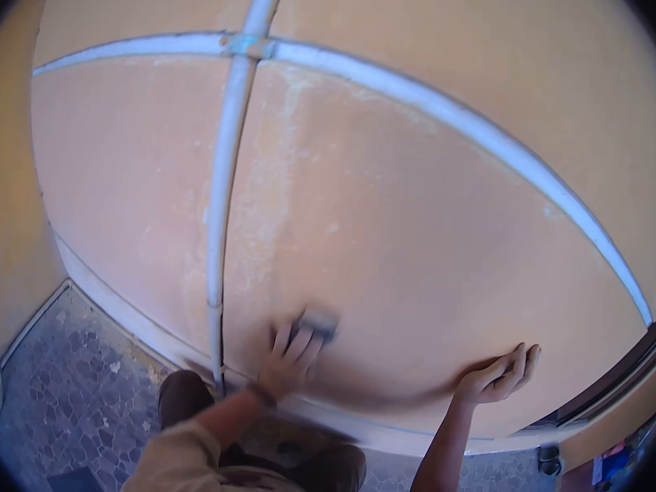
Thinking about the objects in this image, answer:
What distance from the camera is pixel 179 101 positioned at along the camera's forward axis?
0.613ft

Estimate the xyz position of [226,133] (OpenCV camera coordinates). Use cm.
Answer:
(-8.7, -9.7, 18.9)

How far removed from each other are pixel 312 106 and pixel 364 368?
13.16 inches

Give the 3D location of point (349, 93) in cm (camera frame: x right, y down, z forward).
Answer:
(1.7, -11.2, 16.1)

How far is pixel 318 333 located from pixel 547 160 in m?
0.31

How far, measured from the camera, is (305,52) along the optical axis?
15.6 cm

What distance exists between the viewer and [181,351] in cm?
55.1

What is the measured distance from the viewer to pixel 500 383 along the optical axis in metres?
0.25

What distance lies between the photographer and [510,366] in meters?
0.25

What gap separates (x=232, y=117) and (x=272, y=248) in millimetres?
138

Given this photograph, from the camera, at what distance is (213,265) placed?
284 millimetres

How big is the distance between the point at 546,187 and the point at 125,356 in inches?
42.87

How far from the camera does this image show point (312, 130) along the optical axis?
185 mm

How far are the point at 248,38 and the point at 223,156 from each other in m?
0.11

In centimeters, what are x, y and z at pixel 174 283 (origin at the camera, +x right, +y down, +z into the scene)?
(-25.3, 6.4, 35.8)

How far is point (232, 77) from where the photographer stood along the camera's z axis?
0.16 meters

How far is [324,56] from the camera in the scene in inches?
6.12

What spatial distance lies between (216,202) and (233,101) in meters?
0.10
